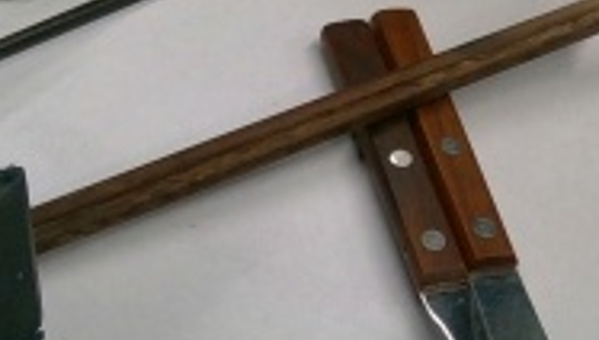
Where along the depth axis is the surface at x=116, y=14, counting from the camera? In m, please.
Around 0.224 m.
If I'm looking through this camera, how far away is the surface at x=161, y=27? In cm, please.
The camera is 22.3 cm from the surface at x=161, y=27.
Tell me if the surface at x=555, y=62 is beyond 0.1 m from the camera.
Yes.
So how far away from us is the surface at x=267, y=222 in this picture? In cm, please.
I'd say 17.8 cm.
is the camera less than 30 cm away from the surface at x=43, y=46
Yes.
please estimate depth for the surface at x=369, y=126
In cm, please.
It's 19.5 cm away.
